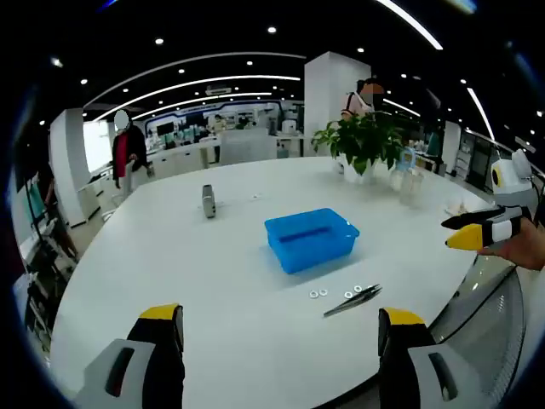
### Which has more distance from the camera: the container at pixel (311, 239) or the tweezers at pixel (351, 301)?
Farther: the container

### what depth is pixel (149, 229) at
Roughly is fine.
Maybe 0.45 m.

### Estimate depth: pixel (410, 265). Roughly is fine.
Depth: 0.32 m.

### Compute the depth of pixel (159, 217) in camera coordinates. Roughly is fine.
Depth: 0.51 m.

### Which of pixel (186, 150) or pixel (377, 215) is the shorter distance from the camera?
Closer: pixel (377, 215)

